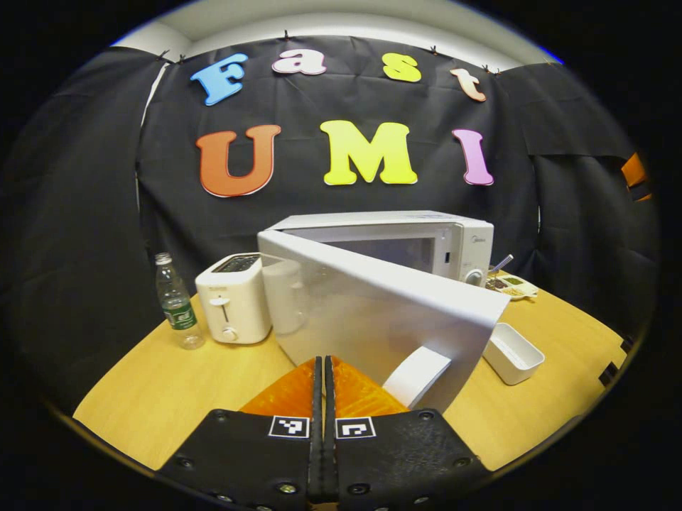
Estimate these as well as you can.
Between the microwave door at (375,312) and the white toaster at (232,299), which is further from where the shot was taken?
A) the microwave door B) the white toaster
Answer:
B
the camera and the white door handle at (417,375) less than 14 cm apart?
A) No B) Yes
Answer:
B
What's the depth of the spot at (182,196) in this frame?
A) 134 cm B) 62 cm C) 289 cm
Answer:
B
